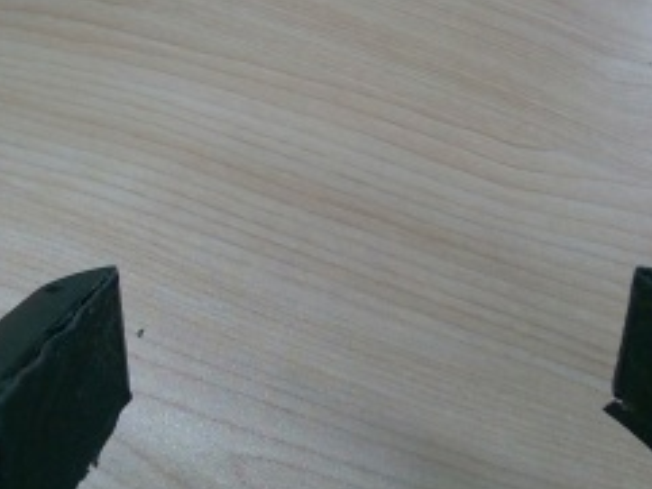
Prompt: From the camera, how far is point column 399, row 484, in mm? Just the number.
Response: 128

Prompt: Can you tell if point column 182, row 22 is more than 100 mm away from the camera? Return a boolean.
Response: true

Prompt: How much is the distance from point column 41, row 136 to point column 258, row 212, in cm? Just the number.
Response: 7.1

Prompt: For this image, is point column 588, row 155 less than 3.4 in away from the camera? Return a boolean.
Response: false

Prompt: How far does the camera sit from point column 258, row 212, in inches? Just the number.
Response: 6.6

